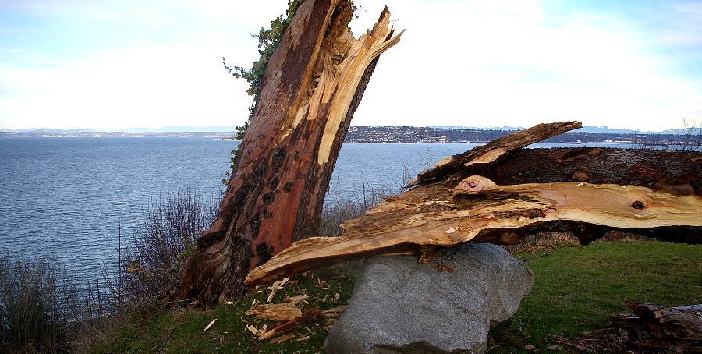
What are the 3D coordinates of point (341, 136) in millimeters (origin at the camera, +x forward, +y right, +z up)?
(6926, -136, 561)

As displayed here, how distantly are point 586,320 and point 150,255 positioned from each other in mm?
9284

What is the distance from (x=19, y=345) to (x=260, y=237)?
6.34m

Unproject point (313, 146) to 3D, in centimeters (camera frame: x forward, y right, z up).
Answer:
(660, -49, 41)

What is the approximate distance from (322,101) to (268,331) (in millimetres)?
3011

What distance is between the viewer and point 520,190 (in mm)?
5297

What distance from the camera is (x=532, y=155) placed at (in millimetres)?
5523

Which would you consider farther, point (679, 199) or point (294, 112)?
point (294, 112)

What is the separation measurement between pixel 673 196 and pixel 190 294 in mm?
5675

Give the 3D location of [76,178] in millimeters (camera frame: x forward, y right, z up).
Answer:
(40969, -22718, -161)

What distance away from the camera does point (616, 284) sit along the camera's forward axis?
820cm

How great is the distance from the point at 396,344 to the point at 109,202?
2511cm

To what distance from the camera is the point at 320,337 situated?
5359 millimetres

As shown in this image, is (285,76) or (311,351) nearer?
(311,351)

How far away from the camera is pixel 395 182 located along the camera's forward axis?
29.2 m

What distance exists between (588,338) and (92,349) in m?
5.96

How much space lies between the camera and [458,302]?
515cm

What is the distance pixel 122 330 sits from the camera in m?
6.02

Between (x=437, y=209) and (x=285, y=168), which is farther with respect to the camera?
(x=285, y=168)

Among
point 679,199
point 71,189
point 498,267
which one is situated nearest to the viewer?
point 679,199

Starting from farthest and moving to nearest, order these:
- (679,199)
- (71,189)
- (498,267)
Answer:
(71,189) → (498,267) → (679,199)

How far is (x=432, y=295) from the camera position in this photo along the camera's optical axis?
513cm

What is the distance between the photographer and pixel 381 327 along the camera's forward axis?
463 cm
